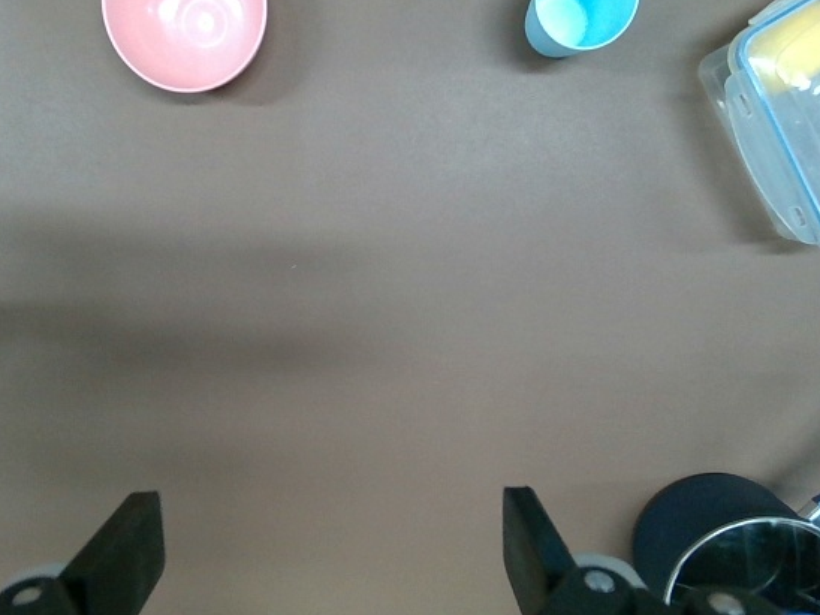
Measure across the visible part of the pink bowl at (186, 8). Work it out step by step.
True size ≈ 13.2 cm
Edge pixels: (102, 8), (267, 8)
Size in the image = 267 − 102 = 165 px
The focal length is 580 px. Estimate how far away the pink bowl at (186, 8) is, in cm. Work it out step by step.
Distance = focal length × true size / size in the image = 580 × 13.2 / 165 = 46.4 cm
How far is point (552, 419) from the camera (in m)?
0.568
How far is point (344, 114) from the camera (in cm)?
51.9
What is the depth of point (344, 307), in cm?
55.2
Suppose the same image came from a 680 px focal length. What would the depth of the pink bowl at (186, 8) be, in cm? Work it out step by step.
Distance = focal length × true size / size in the image = 680 × 13.2 / 165 = 54.4 cm
